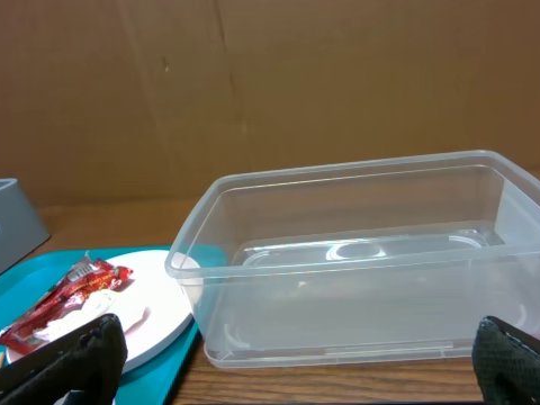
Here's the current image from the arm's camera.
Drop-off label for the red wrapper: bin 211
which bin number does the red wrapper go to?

The red wrapper goes to bin 211.

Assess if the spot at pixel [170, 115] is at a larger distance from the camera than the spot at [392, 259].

yes

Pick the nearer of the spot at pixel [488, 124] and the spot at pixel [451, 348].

the spot at pixel [451, 348]

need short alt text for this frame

Clear plastic container beside a teal tray

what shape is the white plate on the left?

Round

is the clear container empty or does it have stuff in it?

The clear container is empty.

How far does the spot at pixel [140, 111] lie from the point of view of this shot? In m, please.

0.63 meters

